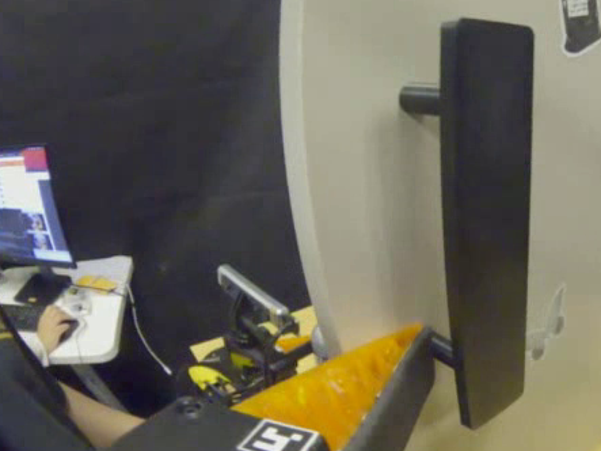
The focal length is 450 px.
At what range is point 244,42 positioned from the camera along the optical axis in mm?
1008

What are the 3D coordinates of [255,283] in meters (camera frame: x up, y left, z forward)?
(-0.174, 0.132, 1.198)

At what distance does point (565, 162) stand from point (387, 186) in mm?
103

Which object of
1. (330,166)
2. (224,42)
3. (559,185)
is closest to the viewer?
(330,166)

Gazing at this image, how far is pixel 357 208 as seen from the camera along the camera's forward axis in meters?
0.134

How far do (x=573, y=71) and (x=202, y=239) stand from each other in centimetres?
116.4

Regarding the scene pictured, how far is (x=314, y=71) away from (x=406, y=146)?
42mm

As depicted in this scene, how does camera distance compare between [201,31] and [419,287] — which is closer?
[419,287]

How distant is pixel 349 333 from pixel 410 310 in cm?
2.7

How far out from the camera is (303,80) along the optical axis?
116mm

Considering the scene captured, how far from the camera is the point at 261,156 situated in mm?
1066

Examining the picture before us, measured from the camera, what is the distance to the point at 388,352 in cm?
13.8

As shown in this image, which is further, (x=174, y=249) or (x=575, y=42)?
(x=174, y=249)

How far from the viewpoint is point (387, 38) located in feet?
0.396

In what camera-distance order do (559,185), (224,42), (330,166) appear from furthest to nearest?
(224,42) → (559,185) → (330,166)

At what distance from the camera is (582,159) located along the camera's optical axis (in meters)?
0.181

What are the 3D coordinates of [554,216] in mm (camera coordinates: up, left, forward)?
(3, -118, 180)

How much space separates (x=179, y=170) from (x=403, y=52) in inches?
45.13

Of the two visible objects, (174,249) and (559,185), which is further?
(174,249)

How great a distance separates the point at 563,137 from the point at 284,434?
0.588 ft

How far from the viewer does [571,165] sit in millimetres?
178

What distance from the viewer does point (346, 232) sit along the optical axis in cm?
13.5

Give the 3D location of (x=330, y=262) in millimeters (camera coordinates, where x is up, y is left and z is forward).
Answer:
(-13, -9, 135)
